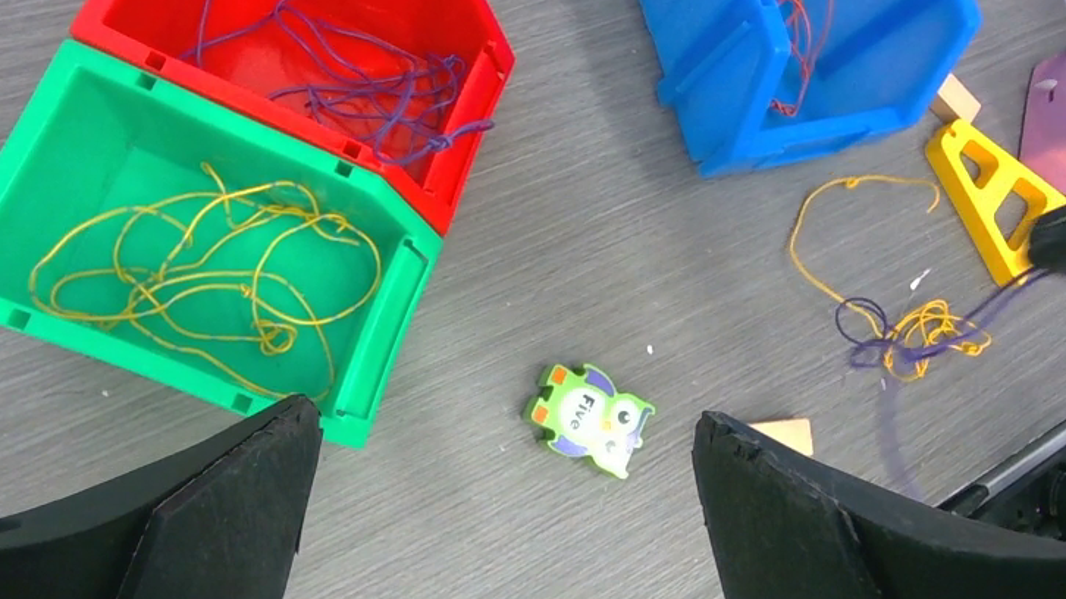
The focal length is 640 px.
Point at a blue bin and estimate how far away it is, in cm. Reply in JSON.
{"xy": [903, 30], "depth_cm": 39.8}
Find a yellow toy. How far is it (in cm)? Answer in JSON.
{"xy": [977, 193], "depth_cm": 48.1}
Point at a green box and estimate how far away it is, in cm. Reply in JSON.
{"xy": [116, 134], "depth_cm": 31.0}
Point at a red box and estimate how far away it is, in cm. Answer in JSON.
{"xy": [138, 22], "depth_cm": 28.5}
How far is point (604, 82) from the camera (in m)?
0.421
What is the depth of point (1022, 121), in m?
0.527
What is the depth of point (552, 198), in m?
0.400
